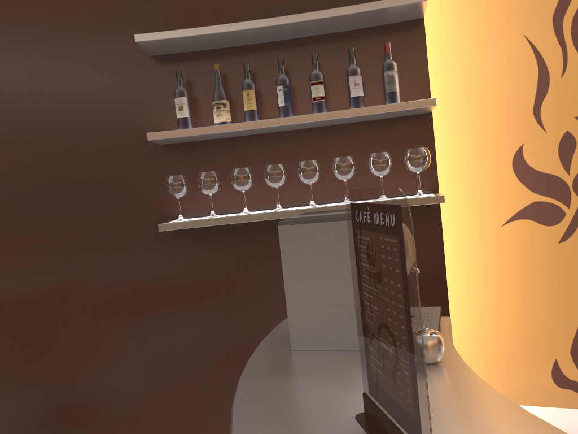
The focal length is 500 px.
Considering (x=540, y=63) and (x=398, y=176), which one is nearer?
(x=398, y=176)

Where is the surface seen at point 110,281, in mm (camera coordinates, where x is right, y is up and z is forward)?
(-916, -330, 2576)

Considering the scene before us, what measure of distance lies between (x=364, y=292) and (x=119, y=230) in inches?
78.1

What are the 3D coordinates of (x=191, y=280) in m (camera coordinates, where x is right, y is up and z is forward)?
(-0.51, -0.33, 2.60)

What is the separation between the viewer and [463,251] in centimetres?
316

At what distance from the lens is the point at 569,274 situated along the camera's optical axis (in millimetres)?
2952

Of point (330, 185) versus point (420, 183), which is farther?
point (330, 185)

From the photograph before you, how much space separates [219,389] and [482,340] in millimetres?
1686

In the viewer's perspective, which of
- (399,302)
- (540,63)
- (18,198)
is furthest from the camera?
(540,63)

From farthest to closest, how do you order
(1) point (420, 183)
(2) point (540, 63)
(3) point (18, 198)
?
(2) point (540, 63) → (3) point (18, 198) → (1) point (420, 183)

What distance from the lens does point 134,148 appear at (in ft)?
8.34

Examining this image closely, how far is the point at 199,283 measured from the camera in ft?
8.53

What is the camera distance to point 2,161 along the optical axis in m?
2.48

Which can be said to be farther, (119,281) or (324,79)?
(119,281)

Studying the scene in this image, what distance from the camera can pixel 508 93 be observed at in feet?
9.77

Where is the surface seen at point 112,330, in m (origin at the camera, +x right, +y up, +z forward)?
(-0.91, -0.59, 2.59)

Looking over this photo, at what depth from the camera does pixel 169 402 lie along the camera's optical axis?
2635 mm

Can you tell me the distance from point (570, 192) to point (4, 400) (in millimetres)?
3280

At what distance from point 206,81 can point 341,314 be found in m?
1.66

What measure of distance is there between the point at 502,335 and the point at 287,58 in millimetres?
2134

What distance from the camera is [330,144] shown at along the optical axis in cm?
250

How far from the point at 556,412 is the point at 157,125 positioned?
284 centimetres

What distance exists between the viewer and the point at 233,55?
251 centimetres
